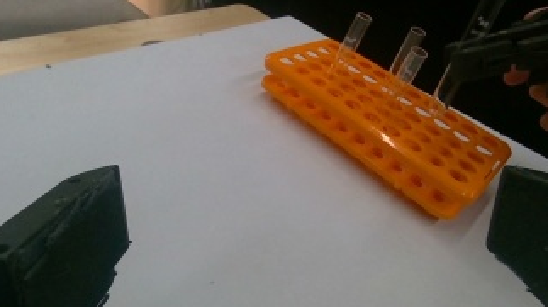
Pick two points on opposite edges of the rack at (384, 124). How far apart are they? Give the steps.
Physical size ≈ 24.2 cm
Edges: (286, 49), (483, 191)
Size in the image = √((483 - 286)² + (191 - 49)²) = 243 px
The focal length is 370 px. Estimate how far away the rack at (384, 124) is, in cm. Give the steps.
Depth = focal length × physical size / size in the image = 370 × 24.2 / 243 = 36.8 cm
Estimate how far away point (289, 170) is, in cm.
33.6
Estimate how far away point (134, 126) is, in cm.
33.1
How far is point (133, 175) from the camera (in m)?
0.29
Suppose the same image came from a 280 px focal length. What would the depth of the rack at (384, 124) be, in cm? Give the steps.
Depth = focal length × physical size / size in the image = 280 × 24.2 / 243 = 27.9 cm
